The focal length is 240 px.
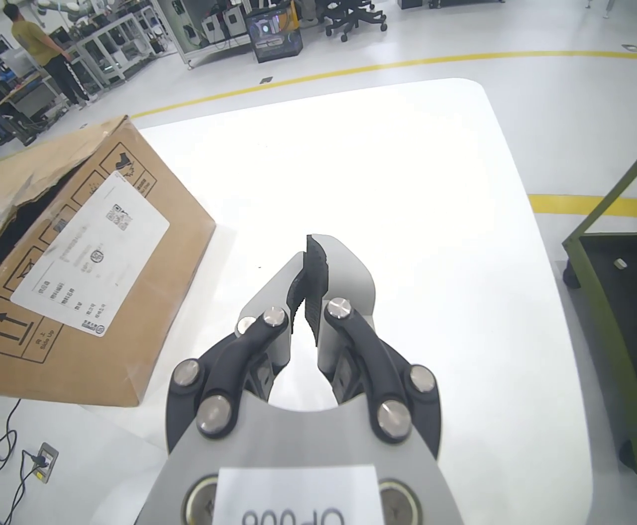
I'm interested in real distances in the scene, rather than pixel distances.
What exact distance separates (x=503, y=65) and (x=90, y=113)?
4.719m

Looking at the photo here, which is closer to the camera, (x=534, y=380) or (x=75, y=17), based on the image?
(x=534, y=380)

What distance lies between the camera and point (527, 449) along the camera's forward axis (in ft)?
0.470

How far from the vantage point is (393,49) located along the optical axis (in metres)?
1.887

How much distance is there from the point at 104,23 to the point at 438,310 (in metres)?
5.654

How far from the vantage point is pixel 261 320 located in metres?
0.084

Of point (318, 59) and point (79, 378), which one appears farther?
point (318, 59)

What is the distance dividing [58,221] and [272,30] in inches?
115.50

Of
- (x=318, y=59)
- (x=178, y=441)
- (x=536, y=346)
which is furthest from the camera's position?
(x=318, y=59)

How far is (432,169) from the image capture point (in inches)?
11.71

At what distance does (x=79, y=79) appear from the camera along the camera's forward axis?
338.9 centimetres

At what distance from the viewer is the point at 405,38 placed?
1.956m

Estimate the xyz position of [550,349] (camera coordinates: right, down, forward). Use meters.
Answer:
(0.188, 0.075, 0.169)

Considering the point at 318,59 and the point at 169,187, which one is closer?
the point at 169,187

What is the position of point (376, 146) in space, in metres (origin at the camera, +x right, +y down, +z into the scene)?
(0.098, -0.160, 0.349)

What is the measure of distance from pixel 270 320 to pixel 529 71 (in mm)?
2226

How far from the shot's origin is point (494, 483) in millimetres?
139

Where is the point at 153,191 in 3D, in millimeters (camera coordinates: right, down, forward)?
(-164, -66, 245)

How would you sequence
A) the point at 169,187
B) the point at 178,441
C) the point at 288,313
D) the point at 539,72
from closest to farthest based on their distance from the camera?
the point at 178,441 → the point at 288,313 → the point at 169,187 → the point at 539,72

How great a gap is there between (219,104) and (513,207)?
8.101 feet

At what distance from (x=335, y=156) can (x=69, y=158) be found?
30.4 centimetres

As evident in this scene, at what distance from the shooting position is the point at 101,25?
3.164 m

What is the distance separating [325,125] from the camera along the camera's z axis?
16.23 inches
